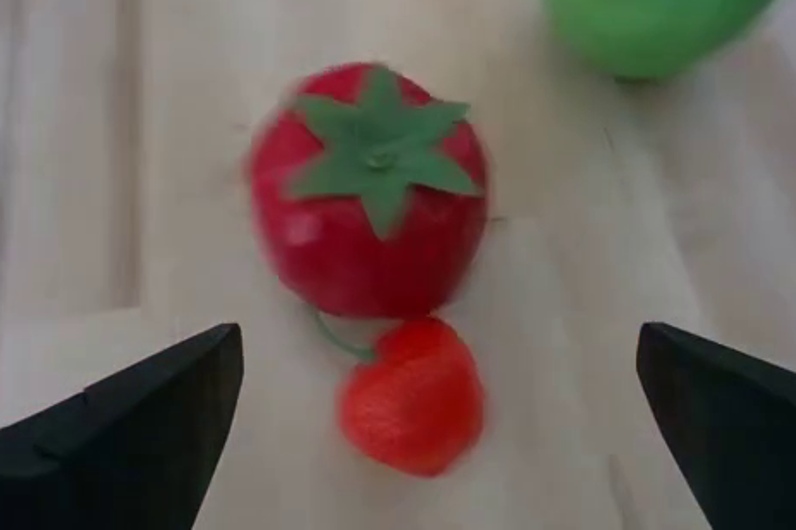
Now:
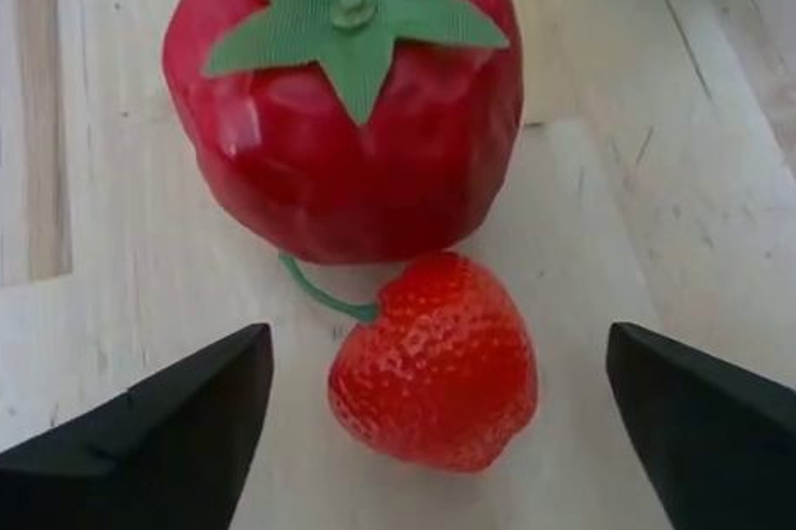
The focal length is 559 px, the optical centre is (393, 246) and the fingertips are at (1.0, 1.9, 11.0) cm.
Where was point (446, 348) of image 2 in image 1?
[422, 386]
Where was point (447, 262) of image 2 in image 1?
[430, 326]
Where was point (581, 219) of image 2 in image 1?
[529, 294]
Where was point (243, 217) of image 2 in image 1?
[288, 282]
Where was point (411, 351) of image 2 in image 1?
[397, 386]
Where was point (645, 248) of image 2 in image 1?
[573, 317]
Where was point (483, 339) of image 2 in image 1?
[449, 383]
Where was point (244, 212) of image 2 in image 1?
[292, 279]
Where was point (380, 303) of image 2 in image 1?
[378, 349]
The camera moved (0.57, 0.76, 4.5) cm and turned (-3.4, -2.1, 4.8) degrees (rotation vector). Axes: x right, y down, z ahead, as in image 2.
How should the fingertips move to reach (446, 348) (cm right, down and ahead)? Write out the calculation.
In image 1: (422, 386)
Lens distortion: small
Without the rotation = (422, 386) rotated by (3.4, 2.1, -4.8) degrees = (452, 348)
Shift in x = 452 - 446 = 6 px, too small to triangulate
Depth ~ 9.4 cm
Right of the camera = (x - centre x) * depth / focal length = (446 - 393) * 9.4 / 559 = 0.9 cm
Down from the camera = (y - centre y) * depth / focal length = (348 - 246) * 9.4 / 559 = 1.7 cm
From the fingertips = (right, down, depth) - fingertips = (0.9, 1.7, 9.4) - (1.0, 1.9, 11.0) = (-0.1, -0.2, -1.6) cm
Would the fingertips close on that exact spot? yes
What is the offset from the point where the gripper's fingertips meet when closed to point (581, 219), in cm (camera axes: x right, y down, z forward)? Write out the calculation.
In image 1: (529, 294)
Lens distortion: small
Without the rotation = (529, 294) rotated by (3.4, 2.1, -4.8) degrees = (553, 249)
Shift in y = 249 - 219 = 30 px
Pixels from centre = 249 - 246 = 3 px
Depth = (focal length * move down - pixels from centre * move ahead) / shift = (559 * 0.76 - 3 * 4.5) / 30 = (424.84 - 13.5) / 30 = 411.34 / 30 = 13.7 cm
Right of the camera = (x - centre x) * depth / focal length = (581 - 393) * 13.7 / 559 = 4.6 cm
Down from the camera = (y - centre y) * depth / focal length = (219 - 246) * 13.7 / 559 = -0.7 cm
From the fingertips = (right, down, depth) - fingertips = (4.6, -0.7, 13.7) - (1.0, 1.9, 11.0) = (3.6, -2.6, 2.7) cm
Would the fingertips close on that exact spot? no
